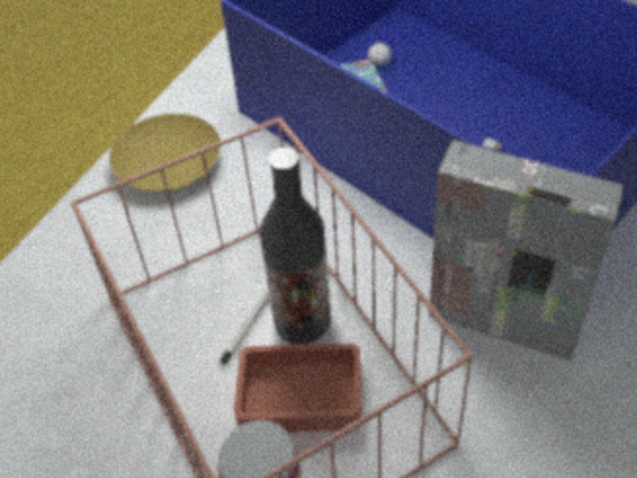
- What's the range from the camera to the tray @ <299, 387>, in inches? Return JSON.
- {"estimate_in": 40.8}
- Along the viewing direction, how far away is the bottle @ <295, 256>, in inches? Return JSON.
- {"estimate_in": 36.9}
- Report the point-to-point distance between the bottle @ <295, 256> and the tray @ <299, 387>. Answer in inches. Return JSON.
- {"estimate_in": 7.4}
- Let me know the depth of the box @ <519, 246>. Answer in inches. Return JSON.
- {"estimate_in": 36.0}
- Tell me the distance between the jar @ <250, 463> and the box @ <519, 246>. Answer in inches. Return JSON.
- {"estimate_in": 14.4}
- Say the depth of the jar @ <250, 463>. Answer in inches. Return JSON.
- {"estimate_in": 34.5}
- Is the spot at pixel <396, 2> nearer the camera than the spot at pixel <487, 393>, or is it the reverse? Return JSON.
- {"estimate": "spot at pixel <487, 393>"}
